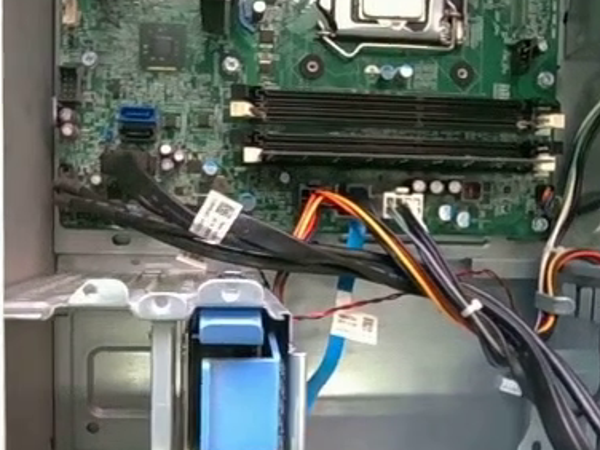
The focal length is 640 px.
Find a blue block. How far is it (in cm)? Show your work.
Location: (240, 388)
Opposite edges: (201, 396), (278, 396)
Span in pixels = 278 − 201 = 77 px
Real span ≈ 2.1 cm
Distance from the camera = focal length × real span ÷ span in pixels = 640 × 2.1 ÷ 77 = 17.5 cm
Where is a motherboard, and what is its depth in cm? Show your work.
Location: (280, 37)
Opposite edges: (58, 52), (557, 56)
Span in pixels = √((557 − 58)² + (56 − 52)²) = 499 px
Real span ≈ 24.4 cm
Distance from the camera = focal length × real span ÷ span in pixels = 640 × 24.4 ÷ 499 = 31.3 cm
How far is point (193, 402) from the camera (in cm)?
17.1
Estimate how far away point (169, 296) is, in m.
0.165
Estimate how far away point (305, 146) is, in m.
0.294
